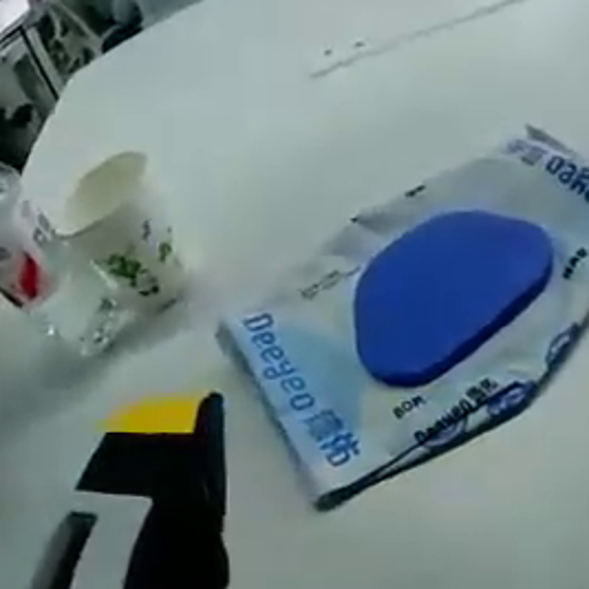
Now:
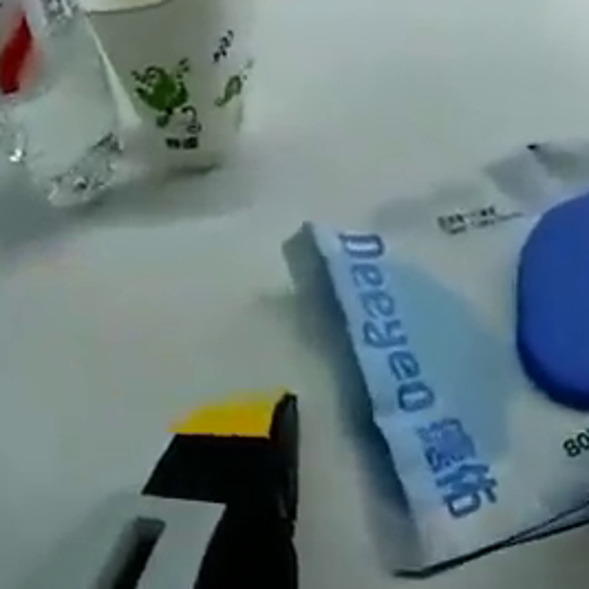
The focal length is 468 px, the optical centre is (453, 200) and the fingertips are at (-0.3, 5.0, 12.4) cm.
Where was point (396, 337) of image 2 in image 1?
[287, 370]
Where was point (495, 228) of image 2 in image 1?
[340, 284]
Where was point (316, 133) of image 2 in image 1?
[229, 255]
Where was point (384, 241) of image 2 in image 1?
[272, 315]
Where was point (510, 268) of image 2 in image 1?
[350, 307]
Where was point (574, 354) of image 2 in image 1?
[396, 351]
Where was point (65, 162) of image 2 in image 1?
[83, 326]
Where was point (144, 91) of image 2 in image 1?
[114, 269]
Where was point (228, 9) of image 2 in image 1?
[141, 208]
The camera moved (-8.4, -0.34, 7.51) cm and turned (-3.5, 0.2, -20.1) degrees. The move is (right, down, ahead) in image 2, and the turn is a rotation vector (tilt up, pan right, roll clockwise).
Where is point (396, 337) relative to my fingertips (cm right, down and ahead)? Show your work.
Same point in image 1: (287, 370)
Lens distortion: too large to triangulate
Depth by eye ≈ 12.9 cm
Right of the camera = (x - centre x) × depth / focal length = (396 - 453) × 12.9 / 468 = -1.6 cm
Down from the camera = (y - centre y) × depth / focal length = (337 - 200) × 12.9 / 468 = 3.8 cm
Offset = (right, down, depth) - fingertips = (-1.6, 3.8, 12.9) - (-0.3, 5.0, 12.4) = (-1.3, -1.2, 0.5) cm
Between the fingers? maybe
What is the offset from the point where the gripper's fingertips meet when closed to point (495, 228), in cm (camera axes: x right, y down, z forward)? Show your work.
Same point in image 1: (340, 284)
Lens distortion: small
Without the rotation = (340, 284) rotated by (3.5, -0.2, 20.1) degrees = (322, 212)
Shift in x = 322 - 495 = -173 px
Pixels from centre = 322 - 453 = -131 px
Depth = (focal length × move right - pixels from centre × move ahead) / shift = (468 × (-8.4) - (-131) × 7.51) / (-173) = (-3931.2 - (-983.81)) / (-173) = -2947.39 / (-173) = 17.0 cm
Right of the camera = (x - centre x) × depth / focal length = (495 - 453) × 17.0 / 468 = 1.5 cm
Down from the camera = (y - centre y) × depth / focal length = (228 - 200) × 17.0 / 468 = 1.0 cm
Offset = (right, down, depth) - fingertips = (1.5, 1.0, 17.0) - (-0.3, 5.0, 12.4) = (1.8, -4.0, 4.6) cm
Between the fingers? no
